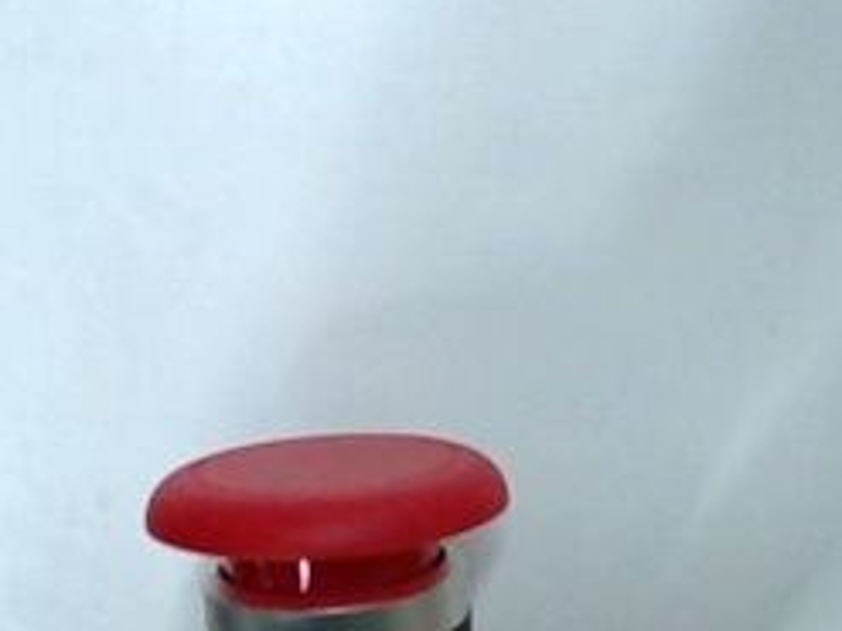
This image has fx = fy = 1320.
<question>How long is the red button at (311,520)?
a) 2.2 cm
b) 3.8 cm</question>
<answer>b) 3.8 cm</answer>
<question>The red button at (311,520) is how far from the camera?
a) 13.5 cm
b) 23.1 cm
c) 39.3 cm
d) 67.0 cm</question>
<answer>a) 13.5 cm</answer>
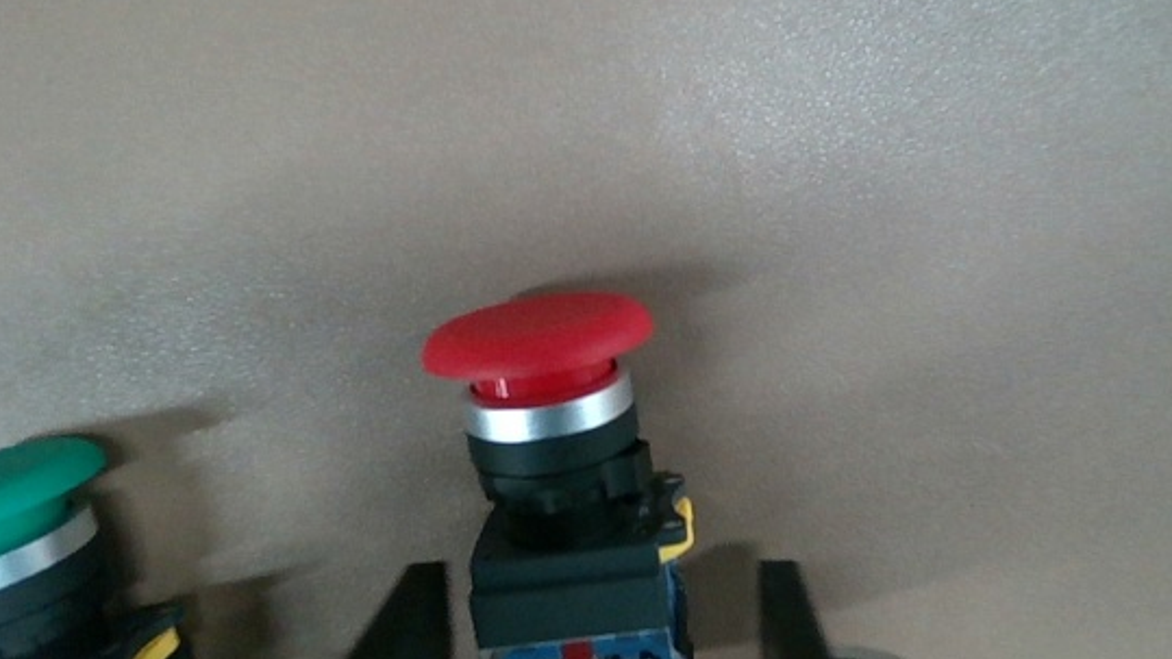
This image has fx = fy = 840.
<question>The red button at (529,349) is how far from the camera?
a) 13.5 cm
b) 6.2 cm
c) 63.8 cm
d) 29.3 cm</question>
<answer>a) 13.5 cm</answer>
